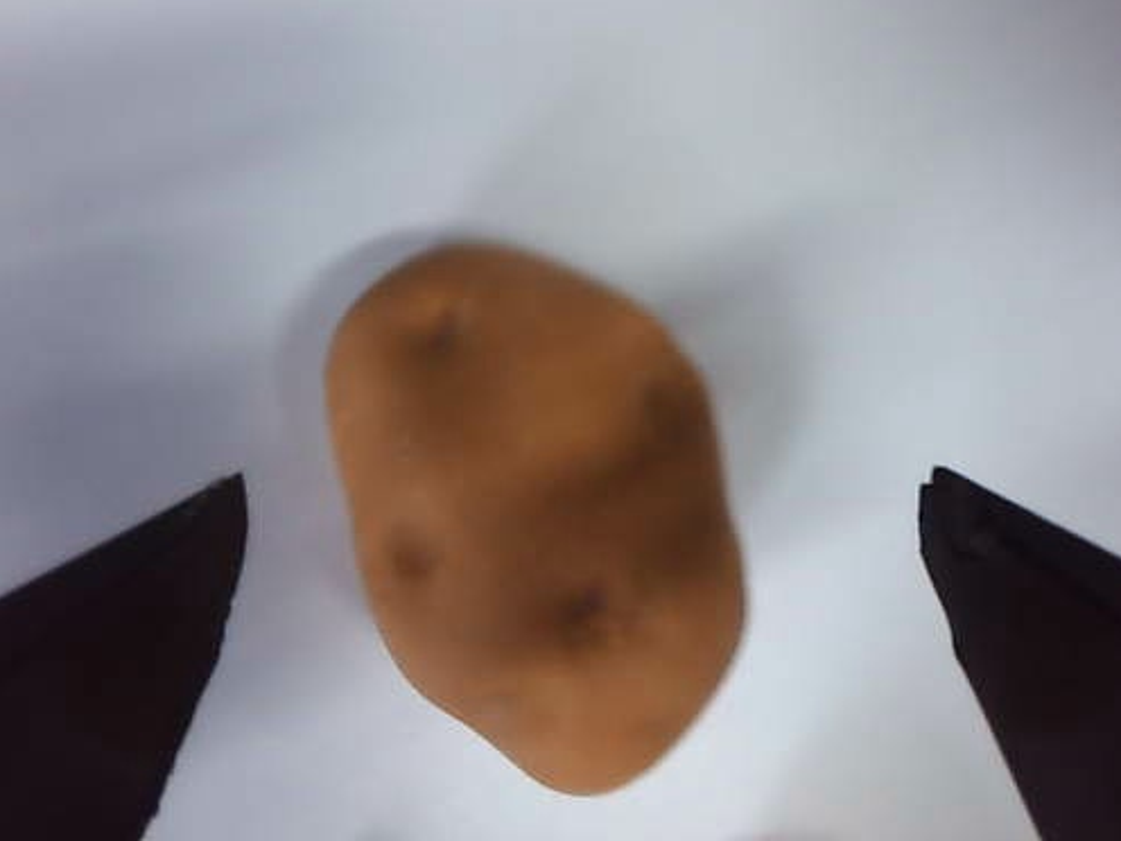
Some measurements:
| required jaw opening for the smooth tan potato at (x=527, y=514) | 6.4cm. |
